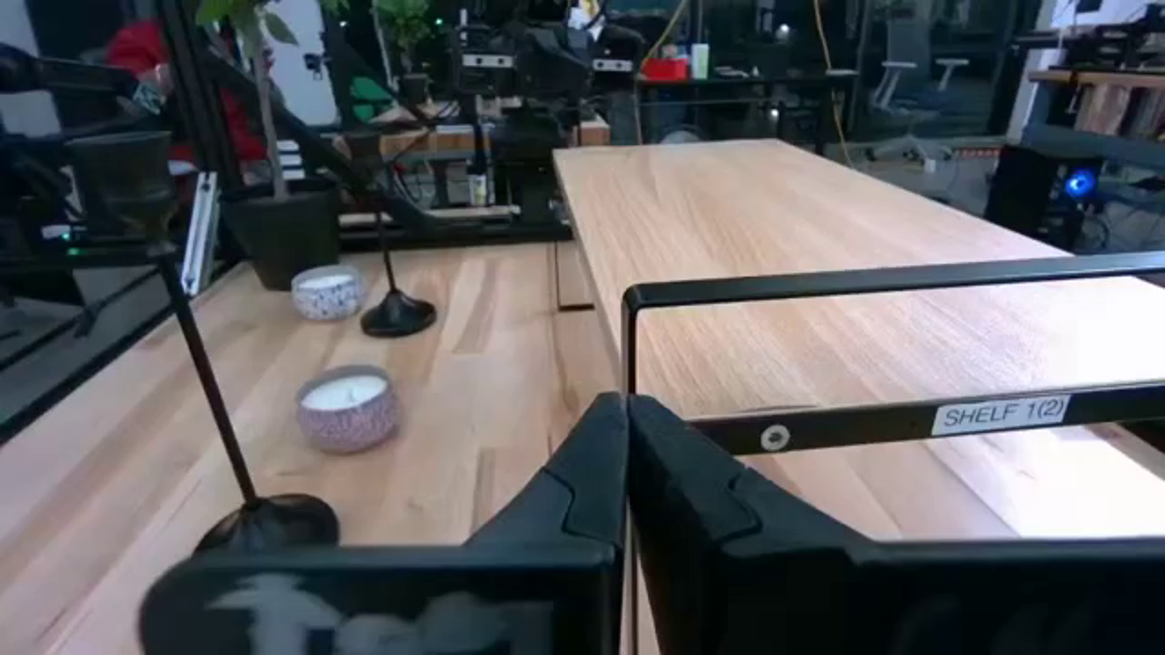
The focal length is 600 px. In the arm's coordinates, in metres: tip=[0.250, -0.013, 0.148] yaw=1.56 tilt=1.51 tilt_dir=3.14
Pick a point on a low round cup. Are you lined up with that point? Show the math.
Low round cup: at (346, 430)
Where the gripper would land if it went straight down: below the picture
Offset right in the picture: about -0.164 m
Offset up in the picture: about 0.215 m
Picture right, in the arm's axes = (cos(yaw), sin(yaw)) = (cos(1.56), sin(1.56)) = (0.011, 1.000)
Picture up, in the arm's axes = (-sin(yaw), cos(yaw)) = (-1.000, 0.011)
Move = offset right * picture right + offset up * picture up = -0.164 * (0.011, 1.000) + 0.215 * (-1.000, 0.011) = (-0.217, -0.162) m
Goal = tip + move = (0.250, -0.013) + (-0.217, -0.162) = (0.033, -0.175) m
Distance to move = sqrt((-0.217)^2 + (-0.162)^2) = 0.271 m
Lined up (within 0.02 m)? 0.271 >= 0.02, so no
